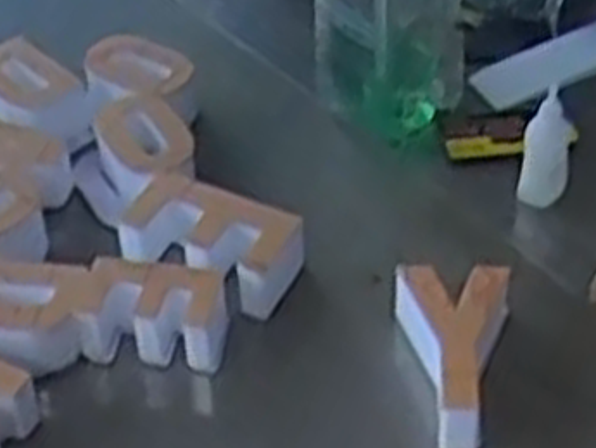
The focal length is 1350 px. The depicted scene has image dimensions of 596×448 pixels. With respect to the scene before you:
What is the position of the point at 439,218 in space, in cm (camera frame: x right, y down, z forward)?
(10.1, -0.4, 96.4)

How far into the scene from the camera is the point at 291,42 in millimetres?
1095

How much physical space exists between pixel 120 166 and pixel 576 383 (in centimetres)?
35.5

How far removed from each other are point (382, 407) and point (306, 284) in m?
0.096

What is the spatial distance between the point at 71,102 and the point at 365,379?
313mm

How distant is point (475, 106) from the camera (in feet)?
3.408

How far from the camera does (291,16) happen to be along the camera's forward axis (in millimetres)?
1123

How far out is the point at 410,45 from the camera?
0.966 m

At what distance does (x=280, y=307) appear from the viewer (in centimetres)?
90.4

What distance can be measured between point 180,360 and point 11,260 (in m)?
0.130

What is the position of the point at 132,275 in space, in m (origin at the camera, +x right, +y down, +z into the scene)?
(-0.105, 0.032, 0.864)

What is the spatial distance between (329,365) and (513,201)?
17.6 centimetres

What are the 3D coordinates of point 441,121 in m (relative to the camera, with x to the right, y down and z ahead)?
(0.110, -0.078, 1.030)

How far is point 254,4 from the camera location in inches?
46.07

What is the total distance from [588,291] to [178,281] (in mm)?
271

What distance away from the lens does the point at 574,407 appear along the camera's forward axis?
833mm

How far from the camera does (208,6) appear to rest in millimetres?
1187

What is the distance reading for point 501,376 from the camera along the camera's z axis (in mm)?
842
